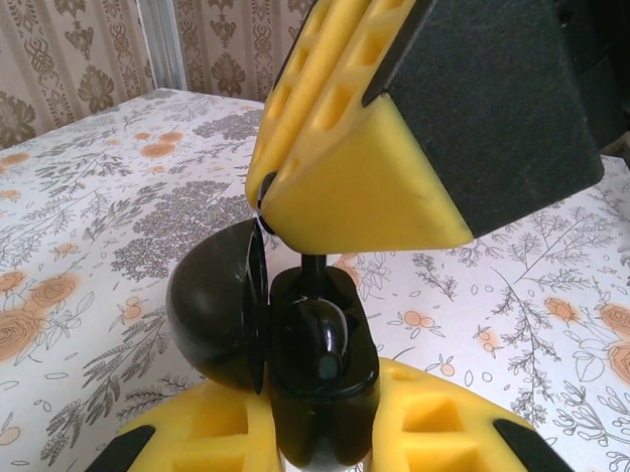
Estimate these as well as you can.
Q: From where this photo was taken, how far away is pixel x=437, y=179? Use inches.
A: 3 inches
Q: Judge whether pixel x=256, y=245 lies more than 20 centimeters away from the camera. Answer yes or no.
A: No
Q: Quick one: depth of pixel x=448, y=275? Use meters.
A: 0.30 meters
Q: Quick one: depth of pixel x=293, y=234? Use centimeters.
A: 9 centimeters
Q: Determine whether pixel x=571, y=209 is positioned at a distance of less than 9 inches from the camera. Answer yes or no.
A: No
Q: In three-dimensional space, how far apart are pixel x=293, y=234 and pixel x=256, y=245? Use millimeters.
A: 9 millimeters
